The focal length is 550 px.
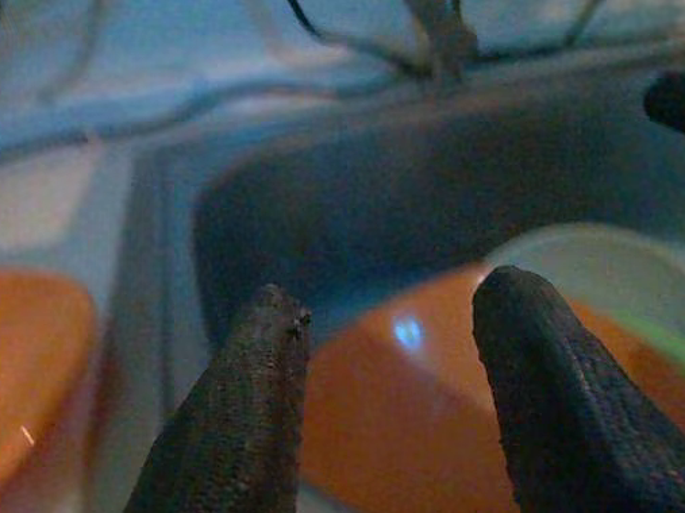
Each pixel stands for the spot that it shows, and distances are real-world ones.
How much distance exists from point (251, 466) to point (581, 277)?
376mm

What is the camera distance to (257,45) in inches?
18.54

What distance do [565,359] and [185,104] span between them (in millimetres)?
452

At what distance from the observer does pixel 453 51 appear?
0.444 m

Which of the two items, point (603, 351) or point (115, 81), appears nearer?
point (603, 351)

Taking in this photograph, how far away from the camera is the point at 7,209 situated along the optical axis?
0.350 metres

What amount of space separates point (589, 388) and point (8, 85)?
489 mm

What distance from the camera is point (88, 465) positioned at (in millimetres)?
154

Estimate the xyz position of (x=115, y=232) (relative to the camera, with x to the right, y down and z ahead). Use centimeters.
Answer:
(-12.5, -1.2, 30.1)

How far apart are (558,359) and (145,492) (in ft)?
0.176

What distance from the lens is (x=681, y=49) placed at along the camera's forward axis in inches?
20.52

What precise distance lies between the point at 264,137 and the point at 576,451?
38.6cm

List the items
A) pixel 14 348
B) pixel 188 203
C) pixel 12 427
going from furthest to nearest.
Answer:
pixel 188 203
pixel 14 348
pixel 12 427

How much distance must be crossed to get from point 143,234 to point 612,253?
1.017ft

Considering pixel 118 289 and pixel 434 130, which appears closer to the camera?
pixel 118 289

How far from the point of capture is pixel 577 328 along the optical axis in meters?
0.078

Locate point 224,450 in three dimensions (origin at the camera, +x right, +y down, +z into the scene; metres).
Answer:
(-0.014, 0.023, 0.062)

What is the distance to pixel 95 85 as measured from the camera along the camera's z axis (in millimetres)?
450

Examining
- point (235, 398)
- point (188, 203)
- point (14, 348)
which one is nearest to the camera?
point (235, 398)

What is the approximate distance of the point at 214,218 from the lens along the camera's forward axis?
0.351m

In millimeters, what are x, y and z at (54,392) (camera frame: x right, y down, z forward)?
(-92, 43, 172)

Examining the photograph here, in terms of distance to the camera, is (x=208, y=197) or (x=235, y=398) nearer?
(x=235, y=398)

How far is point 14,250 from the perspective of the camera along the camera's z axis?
0.973 ft
